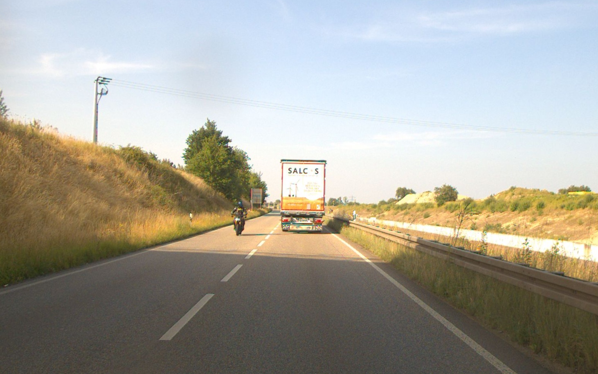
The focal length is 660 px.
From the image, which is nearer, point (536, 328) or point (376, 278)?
point (536, 328)

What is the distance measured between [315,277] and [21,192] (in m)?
15.2

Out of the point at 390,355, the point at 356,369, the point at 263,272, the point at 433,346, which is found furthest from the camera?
the point at 263,272

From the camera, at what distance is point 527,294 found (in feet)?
27.5

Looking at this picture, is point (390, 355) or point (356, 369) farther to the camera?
point (390, 355)

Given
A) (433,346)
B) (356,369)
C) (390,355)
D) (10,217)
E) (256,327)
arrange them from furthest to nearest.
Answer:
(10,217) → (256,327) → (433,346) → (390,355) → (356,369)

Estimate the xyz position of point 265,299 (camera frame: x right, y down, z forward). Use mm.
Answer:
(-556, 1793, 11004)

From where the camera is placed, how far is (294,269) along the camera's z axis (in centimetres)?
1635

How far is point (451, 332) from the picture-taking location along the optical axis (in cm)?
822

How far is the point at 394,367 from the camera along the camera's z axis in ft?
20.9

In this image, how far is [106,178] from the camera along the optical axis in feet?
143

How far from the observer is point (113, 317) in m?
9.17

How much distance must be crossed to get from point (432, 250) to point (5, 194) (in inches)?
672

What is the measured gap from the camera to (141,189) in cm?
4734

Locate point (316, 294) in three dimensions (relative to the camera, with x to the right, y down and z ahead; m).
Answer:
(0.31, 1.84, 11.84)

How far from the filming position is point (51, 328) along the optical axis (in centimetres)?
830

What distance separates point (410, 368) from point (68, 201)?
2679 cm

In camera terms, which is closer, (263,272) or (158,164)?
(263,272)

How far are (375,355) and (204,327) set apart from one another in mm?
2499

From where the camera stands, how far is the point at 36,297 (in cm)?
1116

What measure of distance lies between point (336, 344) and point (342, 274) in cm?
793

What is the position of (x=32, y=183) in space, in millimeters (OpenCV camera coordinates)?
(-10509, -128, 26458)

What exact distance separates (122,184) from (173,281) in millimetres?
34294
